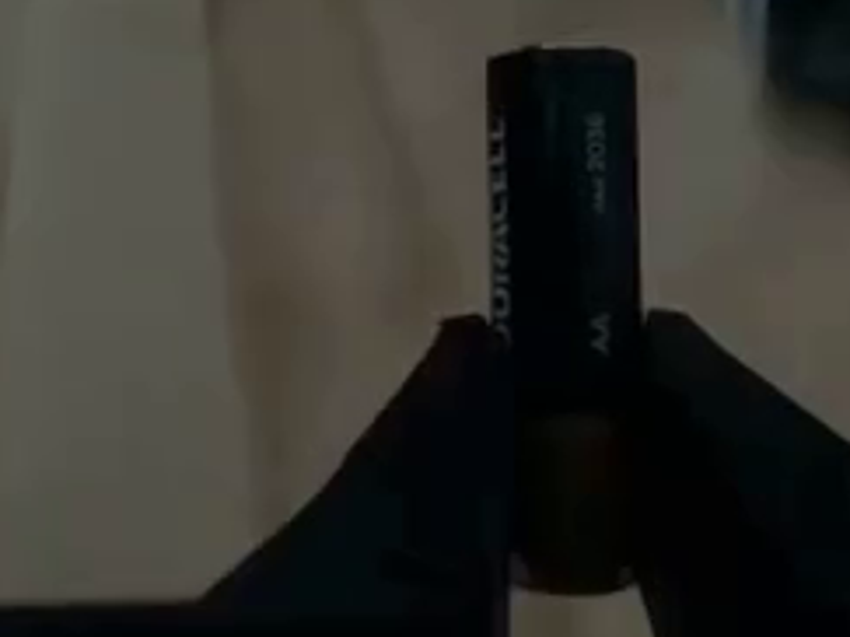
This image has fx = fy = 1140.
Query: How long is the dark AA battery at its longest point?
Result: 47 mm.
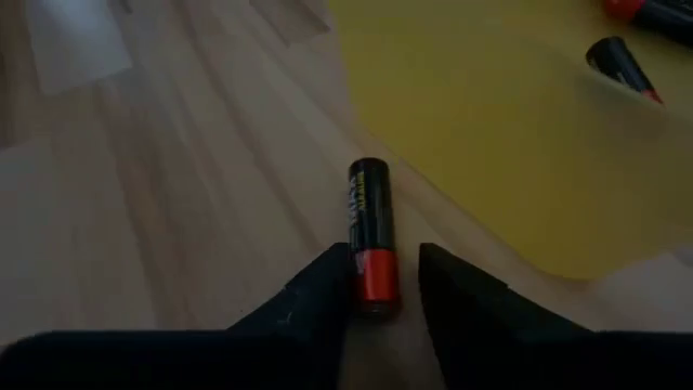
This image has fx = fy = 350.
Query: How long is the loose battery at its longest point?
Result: 50 mm.
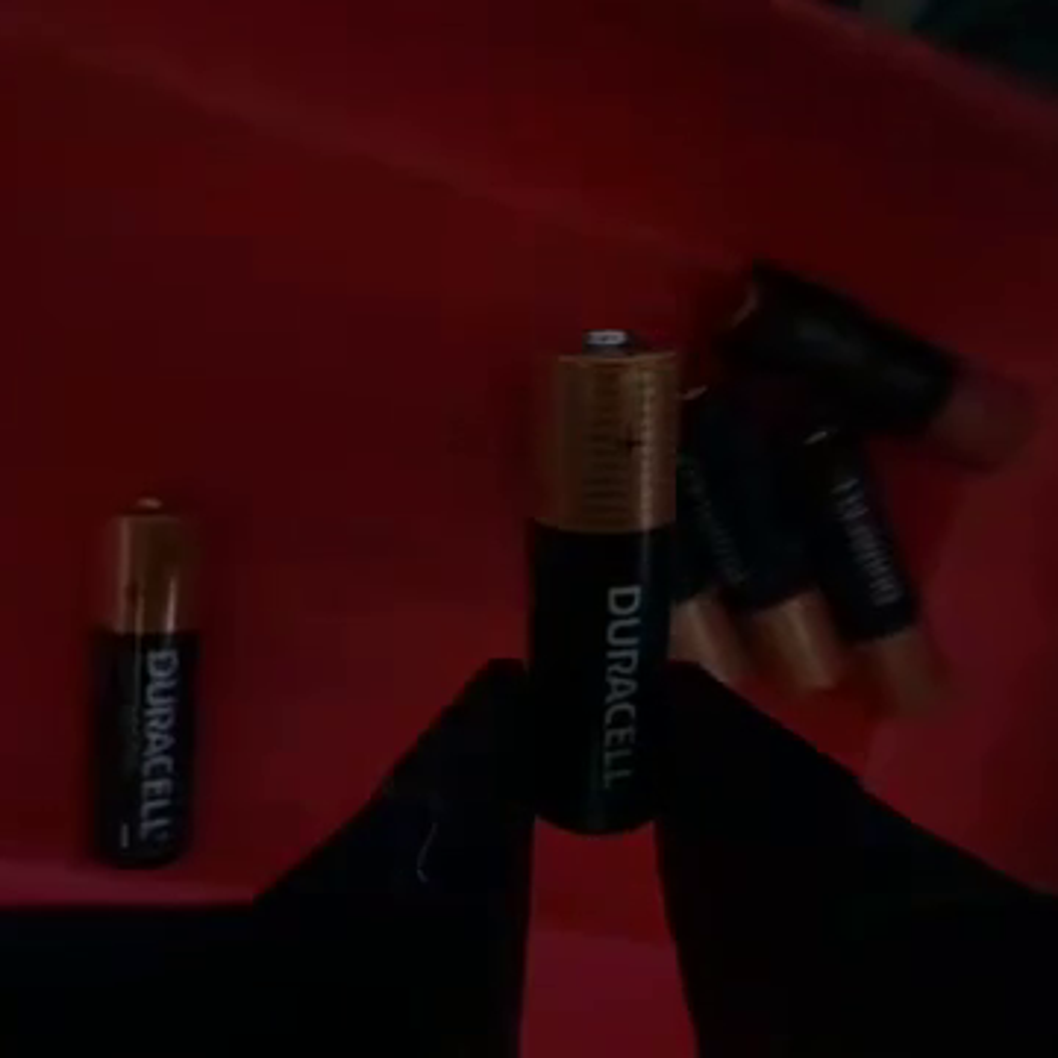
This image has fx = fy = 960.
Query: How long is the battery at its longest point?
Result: 49 mm.
